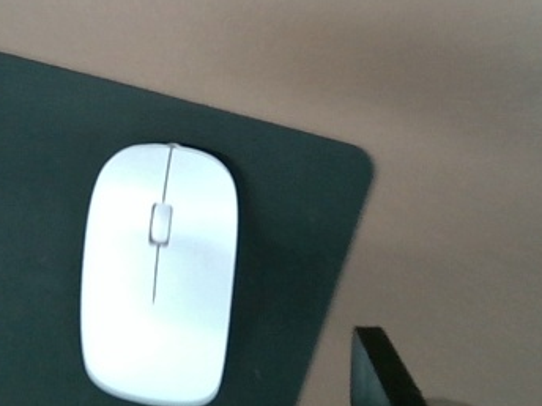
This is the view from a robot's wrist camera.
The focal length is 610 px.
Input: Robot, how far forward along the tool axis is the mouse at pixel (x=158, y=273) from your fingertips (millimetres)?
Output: 62 mm
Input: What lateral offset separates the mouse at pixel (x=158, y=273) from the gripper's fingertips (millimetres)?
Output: left 9 mm
